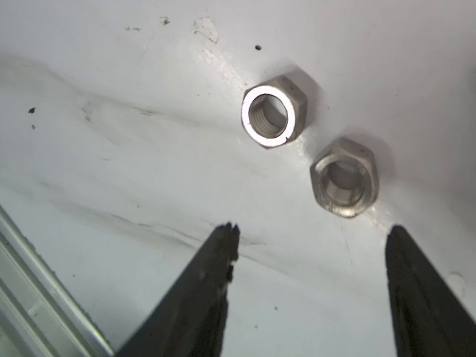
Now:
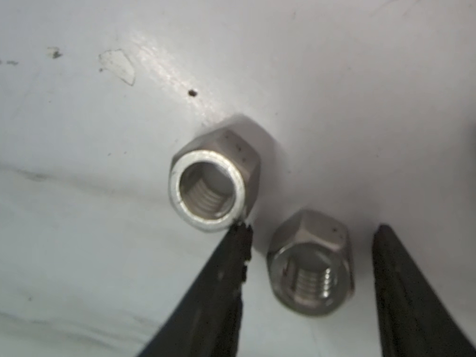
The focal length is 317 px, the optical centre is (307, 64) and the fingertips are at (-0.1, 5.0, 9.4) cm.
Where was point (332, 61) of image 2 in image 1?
[360, 20]
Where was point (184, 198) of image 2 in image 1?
[251, 122]
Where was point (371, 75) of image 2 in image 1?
[391, 30]
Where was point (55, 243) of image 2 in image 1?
[158, 163]
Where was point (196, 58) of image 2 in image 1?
[260, 22]
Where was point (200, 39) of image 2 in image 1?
[264, 8]
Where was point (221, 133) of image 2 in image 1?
[278, 78]
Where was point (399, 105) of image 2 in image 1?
[414, 53]
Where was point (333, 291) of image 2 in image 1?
[361, 201]
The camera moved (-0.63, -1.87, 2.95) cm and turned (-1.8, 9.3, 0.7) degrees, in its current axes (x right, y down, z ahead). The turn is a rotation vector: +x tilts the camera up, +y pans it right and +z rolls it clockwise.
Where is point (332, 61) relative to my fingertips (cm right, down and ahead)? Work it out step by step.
Same point in image 1: (360, 20)
Lens distortion: small
Corrected for the turn = (360, 20) rotated by (1.8, -9.3, -0.7) degrees = (308, 10)
Shift in y = 10 - 61 = -51 px
Pixels from centre = 10 - 64 = -54 px
Depth = (focal length · move down - pixels from centre · move ahead) / shift = (317 · (-1.87) - (-54) · 2.95) / (-51) = (-592.79 - (-159.3)) / (-51) = -433.49 / (-51) = 8.5 cm
Right of the camera = (x - centre x) · depth / focal length = (332 - 307) · 8.5 / 317 = 0.7 cm
Down from the camera = (y - centre y) · depth / focal length = (61 - 64) · 8.5 / 317 = -0.1 cm
From the fingertips = (right, down, depth) - fingertips = (0.7, -0.1, 8.5) - (-0.1, 5.0, 9.4) = (0.8, -5.1, -0.9) cm
Would the fingertips close on that exact spot? no
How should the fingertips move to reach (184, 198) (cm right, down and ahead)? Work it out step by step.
Same point in image 1: (251, 122)
Lens distortion: small
Corrected for the turn = (251, 122) rotated by (1.8, -9.3, -0.7) degrees = (197, 115)
Shift in y = 115 - 198 = -83 px
Pixels from centre = 115 - 64 = 51 px
Depth = (focal length · move down - pixels from centre · move ahead) / shift = (317 · (-1.87) - 51 · 2.95) / (-83) = (-592.79 - 150.45) / (-83) = -743.24 / (-83) = 9.0 cm
Right of the camera ≈ -3.5 cm
Down from the camera ≈ 3.5 cm
From the fingertips = (right, down, depth) - fingertips = (-3.5, 3.5, 9.0) - (-0.1, 5.0, 9.4) = (-3.4, -1.5, -0.4) cm
Would the fingertips close on that exact spot? maybe
